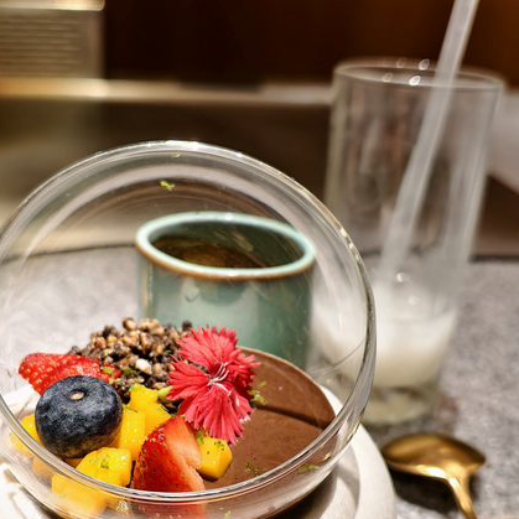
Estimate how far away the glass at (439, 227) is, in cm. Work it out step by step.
Endpoints: (428, 61), (364, 422)
Physical span ≈ 15.3 cm
Span in the image = √((428 − 364)² + (422 − 61)²) = 367 px
Focal length ≈ 670 px
Distance = focal length × physical span / span in the image = 670 × 15.3 / 367 = 27.9 cm
